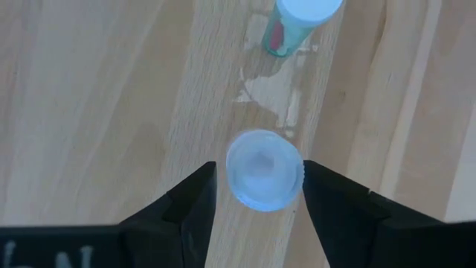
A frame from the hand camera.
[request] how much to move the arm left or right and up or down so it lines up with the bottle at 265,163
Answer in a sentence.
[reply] The offset is 0.000 metres to the right and 0.009 metres up.
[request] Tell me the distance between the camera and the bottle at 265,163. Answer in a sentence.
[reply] The bottle at 265,163 sits about 0.098 metres away.
